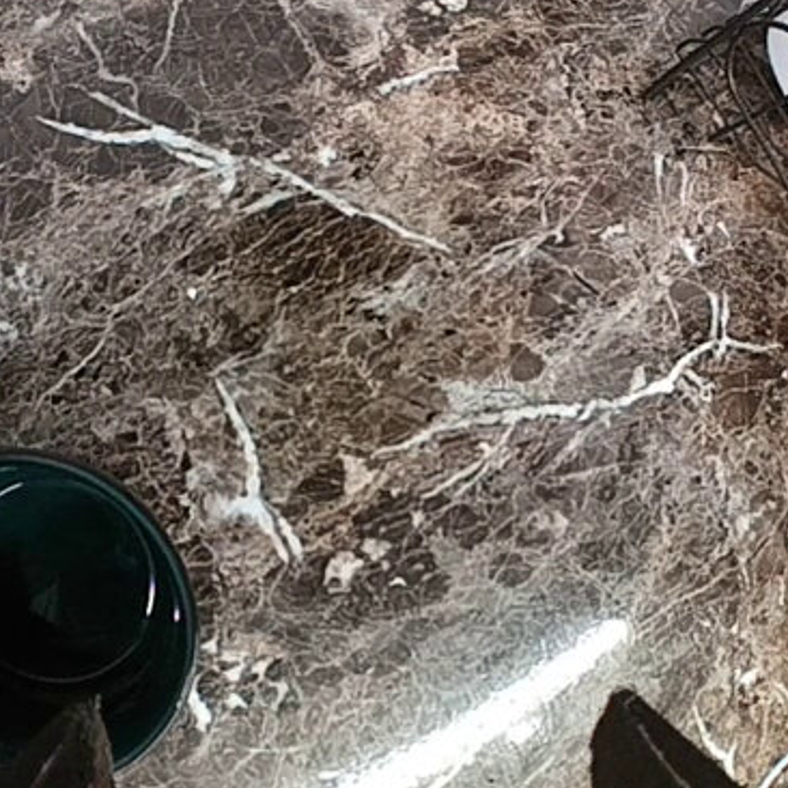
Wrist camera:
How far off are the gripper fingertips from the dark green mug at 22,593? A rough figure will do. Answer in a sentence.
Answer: The dark green mug at 22,593 lies roughly 7 inches from the fingertips.
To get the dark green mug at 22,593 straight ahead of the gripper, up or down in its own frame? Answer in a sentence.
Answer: In the gripper's own frame, the vertical direction toward the dark green mug at 22,593 is down.
